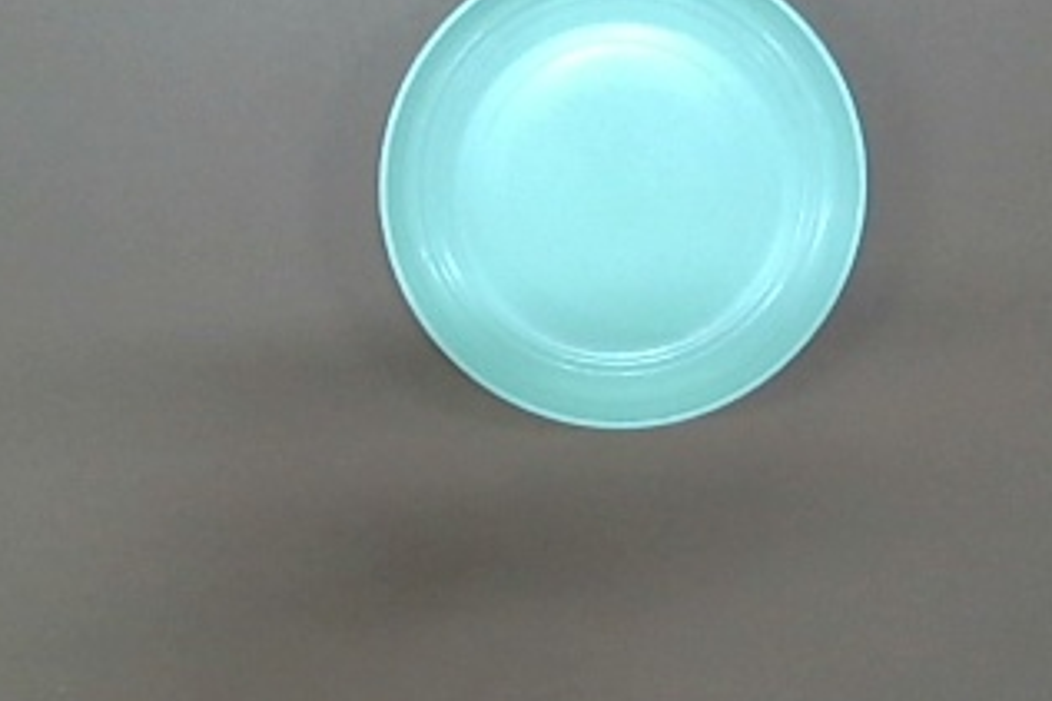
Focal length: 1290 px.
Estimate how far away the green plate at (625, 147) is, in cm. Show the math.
Physical size ≈ 19.6 cm
Edge pixels: (383, 186), (864, 186)
Size in the image = 864 - 383 = 481 px
Depth = focal length × physical size / size in the image = 1290 × 19.6 / 481 = 52.6 cm
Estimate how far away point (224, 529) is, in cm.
57.1
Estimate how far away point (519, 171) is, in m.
0.537
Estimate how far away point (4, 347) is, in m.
0.551
